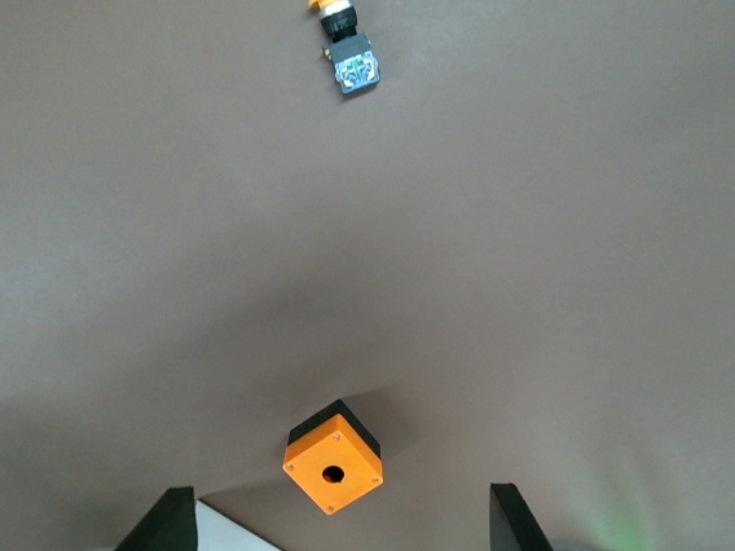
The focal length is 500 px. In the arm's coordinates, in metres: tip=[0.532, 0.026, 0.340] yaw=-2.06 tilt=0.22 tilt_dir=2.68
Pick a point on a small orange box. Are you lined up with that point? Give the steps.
Small orange box: pixel (334, 474)
Spot straight below the gripper: (358, 257)
Offset right in the image ~ -0.028 m
Offset up in the image ~ -0.215 m
Image right, in the arm's axes = (cos(yaw), sin(yaw)) = (cos(-2.06), sin(-2.06)) = (-0.470, -0.883)
Image up, in the arm's axes = (-sin(yaw), cos(yaw)) = (0.883, -0.470)
Move = offset right * image right + offset up * image up = -0.028 * (-0.470, -0.883) + (-0.215) * (0.883, -0.470) = (-0.177, 0.126) m
Goal = tip + move = (0.532, 0.026) + (-0.177, 0.126) = (0.355, 0.152) m
Distance to move = sqrt((-0.177)**2 + 0.126**2) = 0.217 m
Lined up (within 0.02 m)? 0.217 >= 0.02, so no
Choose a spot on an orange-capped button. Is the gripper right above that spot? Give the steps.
Orange-capped button: pixel (347, 45)
Spot straight below the gripper: (358, 257)
Offset right in the image ~ -0.005 m
Offset up in the image ~ 0.182 m
Image right, in the arm's axes = (cos(yaw), sin(yaw)) = (cos(-2.06), sin(-2.06)) = (-0.470, -0.883)
Image up, in the arm's axes = (-sin(yaw), cos(yaw)) = (0.883, -0.470)
Move = offset right * image right + offset up * image up = -0.005 * (-0.470, -0.883) + 0.182 * (0.883, -0.470) = (0.163, -0.081) m
Goal = tip + move = (0.532, 0.026) + (0.163, -0.081) = (0.695, -0.055) m
Distance to move = sqrt(0.163**2 + (-0.081)**2) = 0.182 m
Lined up (within 0.02 m)? 0.182 >= 0.02, so no
